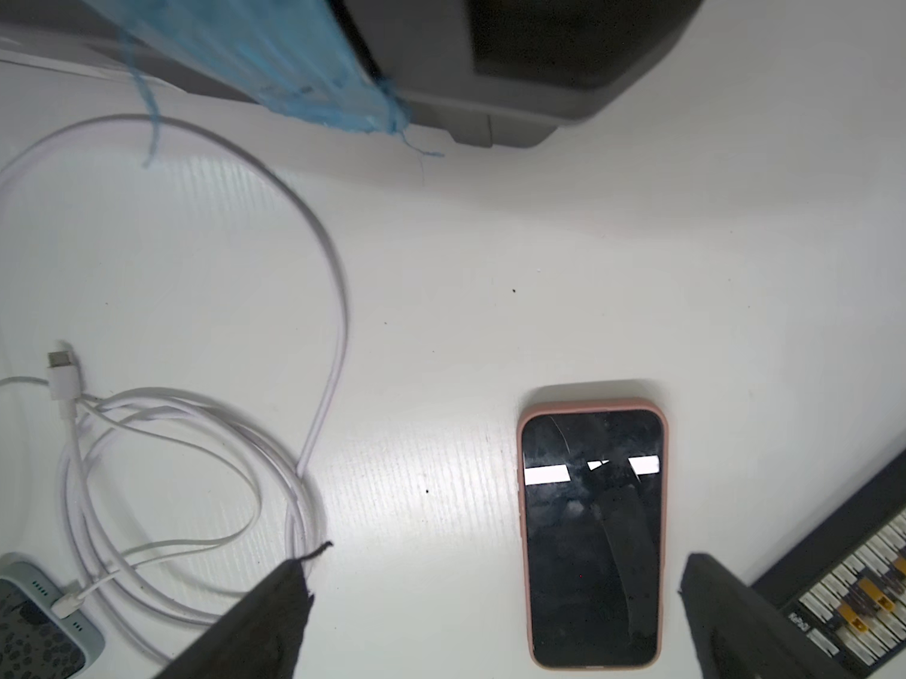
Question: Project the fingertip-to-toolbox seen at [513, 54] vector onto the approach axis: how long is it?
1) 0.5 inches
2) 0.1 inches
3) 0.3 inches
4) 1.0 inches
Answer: 4

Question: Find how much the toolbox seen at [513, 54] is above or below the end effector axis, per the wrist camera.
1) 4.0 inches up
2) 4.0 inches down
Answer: 1

